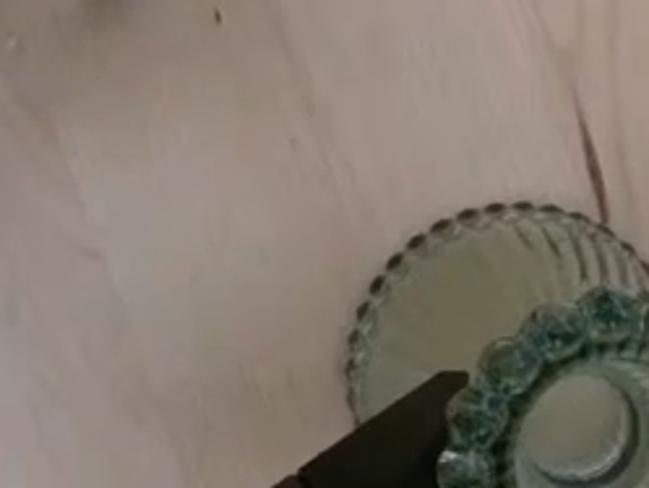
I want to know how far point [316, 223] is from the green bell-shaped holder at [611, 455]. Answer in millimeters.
96 millimeters

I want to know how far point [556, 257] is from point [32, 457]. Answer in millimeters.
109 millimeters

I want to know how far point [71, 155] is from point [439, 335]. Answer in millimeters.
80 millimeters

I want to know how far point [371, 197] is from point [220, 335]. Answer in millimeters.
41 millimeters

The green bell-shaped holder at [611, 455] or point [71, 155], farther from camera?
Point [71, 155]

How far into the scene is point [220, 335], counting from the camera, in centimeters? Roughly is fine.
18 centimeters

